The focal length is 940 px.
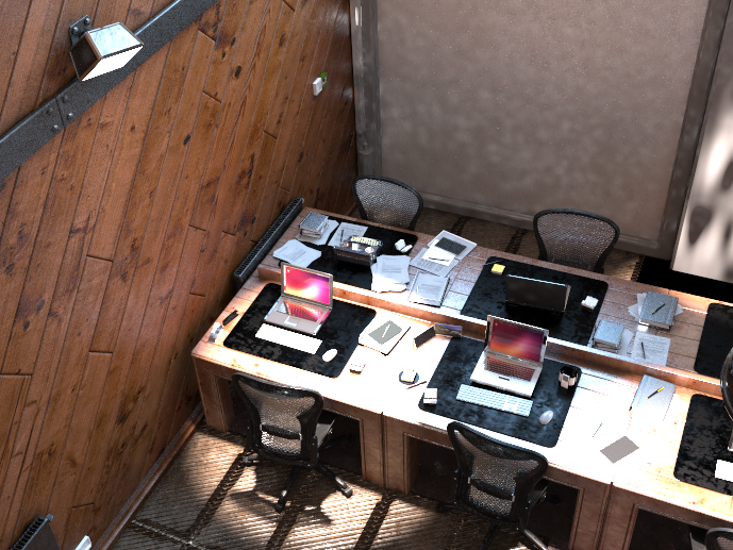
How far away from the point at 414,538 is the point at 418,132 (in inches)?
143

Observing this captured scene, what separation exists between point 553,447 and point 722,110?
2.74 m

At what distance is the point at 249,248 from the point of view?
22.5ft

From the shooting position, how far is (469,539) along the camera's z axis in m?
5.88

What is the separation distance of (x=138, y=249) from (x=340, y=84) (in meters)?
2.86

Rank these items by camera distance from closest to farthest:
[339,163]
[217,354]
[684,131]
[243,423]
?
1. [217,354]
2. [243,423]
3. [684,131]
4. [339,163]

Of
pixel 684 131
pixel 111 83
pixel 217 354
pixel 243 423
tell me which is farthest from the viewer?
pixel 684 131

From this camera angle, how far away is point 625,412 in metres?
5.66

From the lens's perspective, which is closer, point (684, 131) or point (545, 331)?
point (545, 331)

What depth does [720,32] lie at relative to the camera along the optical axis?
654cm

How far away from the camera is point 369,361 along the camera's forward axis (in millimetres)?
6053

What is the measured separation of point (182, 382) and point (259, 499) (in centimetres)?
95

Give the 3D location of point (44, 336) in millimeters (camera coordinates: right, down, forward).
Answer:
(-1690, 323, 4860)

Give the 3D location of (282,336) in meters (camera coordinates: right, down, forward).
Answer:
(-0.56, 0.41, 6.22)

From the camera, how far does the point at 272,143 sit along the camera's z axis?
22.4 feet

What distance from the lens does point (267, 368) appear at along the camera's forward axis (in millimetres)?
6031

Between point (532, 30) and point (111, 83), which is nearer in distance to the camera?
point (111, 83)

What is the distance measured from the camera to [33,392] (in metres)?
4.88

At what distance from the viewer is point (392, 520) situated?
600cm

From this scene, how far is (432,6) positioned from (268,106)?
1.65 metres

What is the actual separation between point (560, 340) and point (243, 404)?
7.57 feet

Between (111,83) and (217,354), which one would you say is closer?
(111,83)

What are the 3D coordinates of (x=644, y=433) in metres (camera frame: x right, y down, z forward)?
(1.60, 0.92, 5.54)
